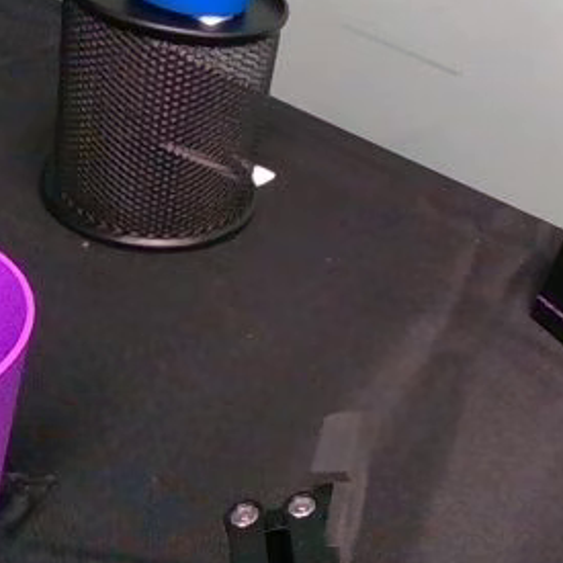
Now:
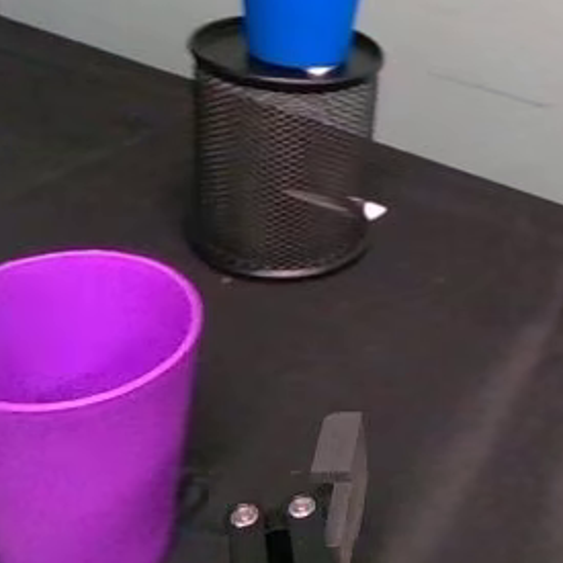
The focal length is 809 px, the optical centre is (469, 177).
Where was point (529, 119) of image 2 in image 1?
[436, 84]
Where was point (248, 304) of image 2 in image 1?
[109, 275]
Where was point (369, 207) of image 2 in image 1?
[257, 172]
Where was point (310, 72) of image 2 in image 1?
[201, 21]
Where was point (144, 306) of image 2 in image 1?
out of view
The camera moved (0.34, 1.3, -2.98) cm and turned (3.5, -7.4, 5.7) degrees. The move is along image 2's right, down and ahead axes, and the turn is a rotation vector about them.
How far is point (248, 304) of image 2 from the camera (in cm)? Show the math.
In image 1: (109, 275)
Lens distortion: small
With the camera's turn undone = (109, 275) rotated by (-3.5, 7.4, -5.7) degrees = (238, 349)
Parallax in y = 349 − 304 = 45 px
Pixels from centre = 349 − 177 = 172 px
Depth = (focal length × move down − pixels from centre × move ahead) ÷ parallax = (809 × 1.3 − 172 × (-2.98)) ÷ 45 = (1051.7 − (-512.56)) ÷ 45 = 1564.26 ÷ 45 = 34.8 cm
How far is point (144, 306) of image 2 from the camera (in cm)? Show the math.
In image 1: out of view, so can't triangulate
Depth by eye ≈ 23.1 cm
